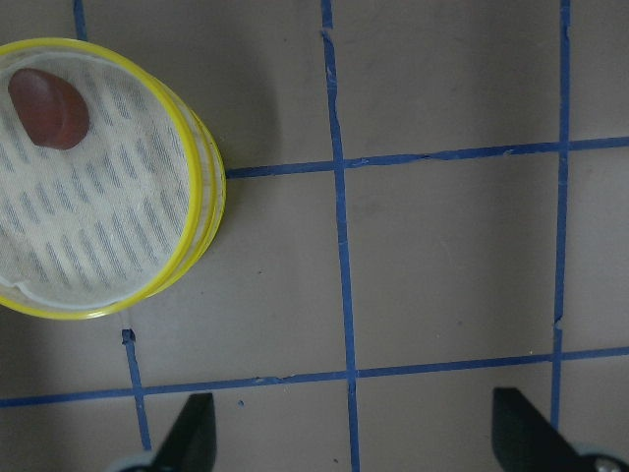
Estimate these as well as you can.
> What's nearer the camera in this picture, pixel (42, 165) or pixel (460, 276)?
Pixel (42, 165).
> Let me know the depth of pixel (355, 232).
About 48.9 centimetres.
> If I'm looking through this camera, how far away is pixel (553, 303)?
About 50.8 centimetres.
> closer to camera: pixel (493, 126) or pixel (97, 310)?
Pixel (97, 310).
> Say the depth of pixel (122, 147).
About 38.2 centimetres.
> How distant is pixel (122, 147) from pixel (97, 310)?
About 13.5 centimetres.
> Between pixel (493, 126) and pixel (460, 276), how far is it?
About 16.2 centimetres.
